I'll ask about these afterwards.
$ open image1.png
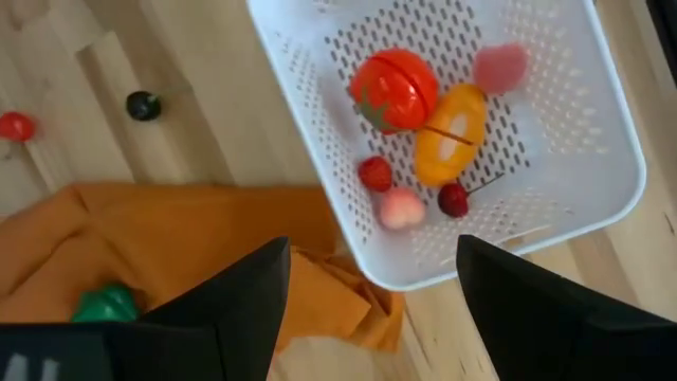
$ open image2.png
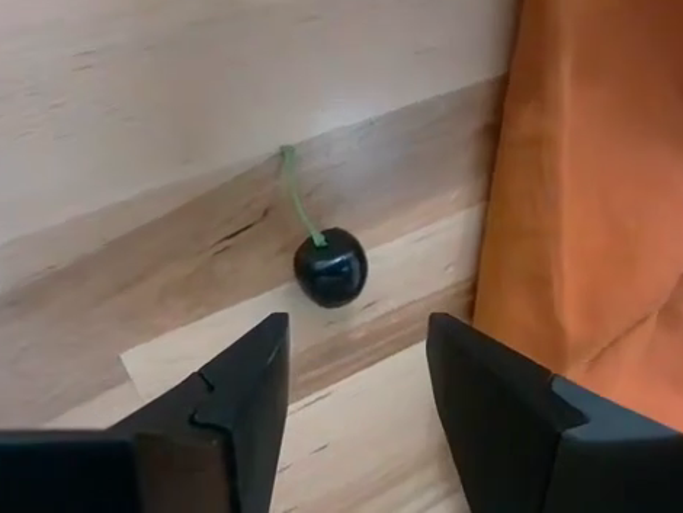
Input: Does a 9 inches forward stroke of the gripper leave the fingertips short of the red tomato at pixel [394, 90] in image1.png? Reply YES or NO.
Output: NO
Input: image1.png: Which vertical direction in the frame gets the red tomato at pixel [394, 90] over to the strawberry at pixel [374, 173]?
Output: down
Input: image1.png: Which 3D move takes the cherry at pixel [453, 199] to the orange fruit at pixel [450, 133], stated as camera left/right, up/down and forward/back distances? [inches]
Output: left by 0.4 inches, up by 1.7 inches and back by 1.0 inches
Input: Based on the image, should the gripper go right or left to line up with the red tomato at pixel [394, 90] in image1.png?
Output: right
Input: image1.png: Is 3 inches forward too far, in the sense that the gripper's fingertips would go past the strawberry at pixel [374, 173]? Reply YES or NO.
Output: NO
